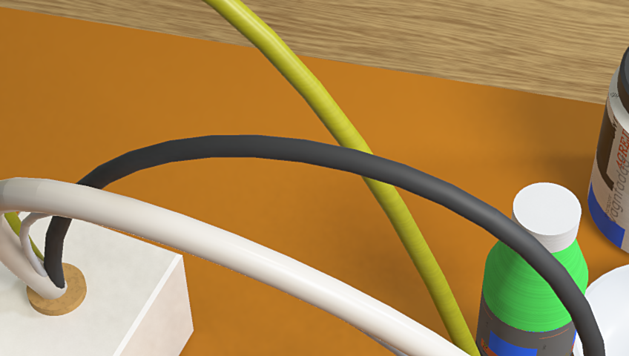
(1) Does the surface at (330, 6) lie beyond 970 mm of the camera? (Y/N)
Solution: Y
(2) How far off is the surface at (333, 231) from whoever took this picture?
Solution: 815 mm
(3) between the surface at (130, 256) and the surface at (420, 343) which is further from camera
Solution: the surface at (130, 256)
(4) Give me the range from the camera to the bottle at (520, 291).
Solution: 645 mm
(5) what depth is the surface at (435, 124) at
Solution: 867 mm
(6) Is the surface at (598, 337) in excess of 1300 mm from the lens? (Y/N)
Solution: N
